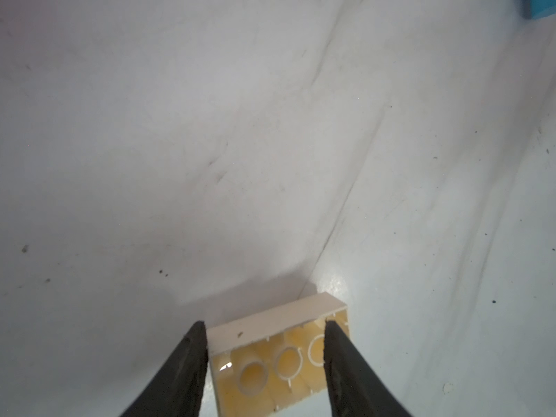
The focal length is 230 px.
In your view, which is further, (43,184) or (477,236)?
(477,236)

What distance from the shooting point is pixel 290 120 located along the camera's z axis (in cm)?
12.2

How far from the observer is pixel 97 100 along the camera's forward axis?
9.2cm

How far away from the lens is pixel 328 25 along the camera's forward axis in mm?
130

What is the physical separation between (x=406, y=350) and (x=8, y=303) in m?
0.201

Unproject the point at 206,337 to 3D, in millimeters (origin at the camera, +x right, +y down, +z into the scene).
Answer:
(-29, 49, 94)

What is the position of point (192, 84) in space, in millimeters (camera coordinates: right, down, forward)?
(-40, -54, 105)

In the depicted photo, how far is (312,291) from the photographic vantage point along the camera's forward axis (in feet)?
0.422

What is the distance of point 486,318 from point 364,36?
0.201 meters

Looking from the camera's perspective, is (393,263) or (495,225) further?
(495,225)

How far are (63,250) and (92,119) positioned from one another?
51 millimetres

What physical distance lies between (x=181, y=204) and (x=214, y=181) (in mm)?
18

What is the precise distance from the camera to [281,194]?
0.121m

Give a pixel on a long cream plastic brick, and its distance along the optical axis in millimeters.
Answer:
[278, 365], 99 millimeters

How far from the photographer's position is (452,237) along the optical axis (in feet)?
0.543

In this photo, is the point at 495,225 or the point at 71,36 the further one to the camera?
the point at 495,225

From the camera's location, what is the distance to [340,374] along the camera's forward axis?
8.0 cm

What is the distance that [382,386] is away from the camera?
0.219 ft
